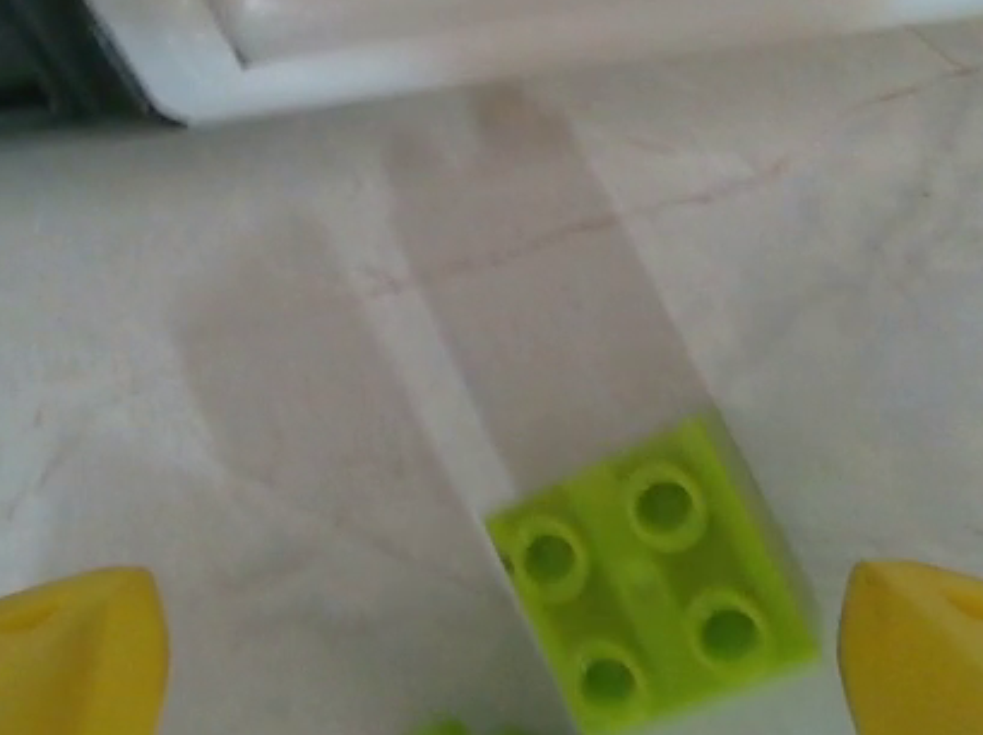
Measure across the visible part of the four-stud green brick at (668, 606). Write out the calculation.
Actual size ≈ 3.0 cm
Edges: (601, 462), (712, 699)
Apparent size = √((712 - 601)² + (699 - 462)²) = 262 px
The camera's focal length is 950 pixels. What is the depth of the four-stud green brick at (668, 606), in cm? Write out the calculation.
Depth = focal length × actual size / apparent size = 950 × 3.0 / 262 = 10.9 cm
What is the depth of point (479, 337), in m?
0.14
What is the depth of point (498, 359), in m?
0.14
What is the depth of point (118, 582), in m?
0.09
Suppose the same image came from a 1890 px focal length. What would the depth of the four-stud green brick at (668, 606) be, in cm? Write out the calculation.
Depth = focal length × actual size / apparent size = 1890 × 3.0 / 262 = 21.6 cm
